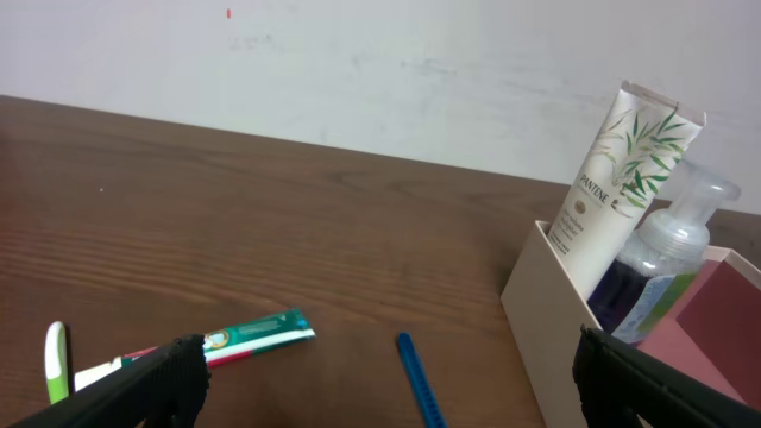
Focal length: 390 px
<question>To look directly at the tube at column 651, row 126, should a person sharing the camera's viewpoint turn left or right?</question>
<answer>right</answer>
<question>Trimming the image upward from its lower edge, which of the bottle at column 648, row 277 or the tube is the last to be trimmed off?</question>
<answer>the tube</answer>
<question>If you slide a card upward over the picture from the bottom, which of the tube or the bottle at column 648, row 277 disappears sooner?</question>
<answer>the bottle</answer>
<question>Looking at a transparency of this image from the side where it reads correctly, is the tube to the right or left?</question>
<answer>right</answer>
